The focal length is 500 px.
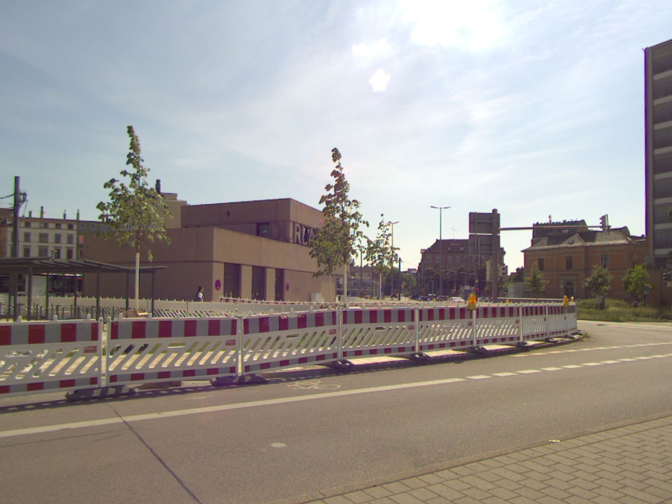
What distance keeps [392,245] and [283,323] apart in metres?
21.2

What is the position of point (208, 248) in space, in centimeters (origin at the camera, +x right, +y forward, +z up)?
(-652, 2499, 20)

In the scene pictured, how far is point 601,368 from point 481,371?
238cm

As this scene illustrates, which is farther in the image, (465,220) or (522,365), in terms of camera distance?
(465,220)

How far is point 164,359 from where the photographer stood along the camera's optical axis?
9.49 meters

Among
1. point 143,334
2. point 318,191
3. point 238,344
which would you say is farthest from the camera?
point 318,191

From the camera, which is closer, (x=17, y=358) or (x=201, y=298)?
(x=17, y=358)

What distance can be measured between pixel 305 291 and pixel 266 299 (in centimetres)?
1197

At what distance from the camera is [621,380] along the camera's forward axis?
827 centimetres

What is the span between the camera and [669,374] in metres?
9.07

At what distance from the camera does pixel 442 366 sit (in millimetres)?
9826

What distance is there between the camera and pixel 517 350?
1256cm

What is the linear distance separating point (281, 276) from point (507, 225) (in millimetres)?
14045

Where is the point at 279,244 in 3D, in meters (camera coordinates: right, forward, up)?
(-3.76, 32.45, 0.50)

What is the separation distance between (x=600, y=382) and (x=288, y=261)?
87.5 ft

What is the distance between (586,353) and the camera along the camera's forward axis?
1206 cm

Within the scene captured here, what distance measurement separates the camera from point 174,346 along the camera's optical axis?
12.7 metres

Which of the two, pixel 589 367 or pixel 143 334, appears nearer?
pixel 143 334

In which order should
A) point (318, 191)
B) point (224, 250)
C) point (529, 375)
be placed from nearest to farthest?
point (529, 375)
point (318, 191)
point (224, 250)

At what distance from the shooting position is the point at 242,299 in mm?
22086

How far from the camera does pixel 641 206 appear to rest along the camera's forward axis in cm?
8061

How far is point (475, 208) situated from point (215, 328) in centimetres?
2416

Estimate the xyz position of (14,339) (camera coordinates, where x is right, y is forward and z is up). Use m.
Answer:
(-4.24, 6.20, -1.10)
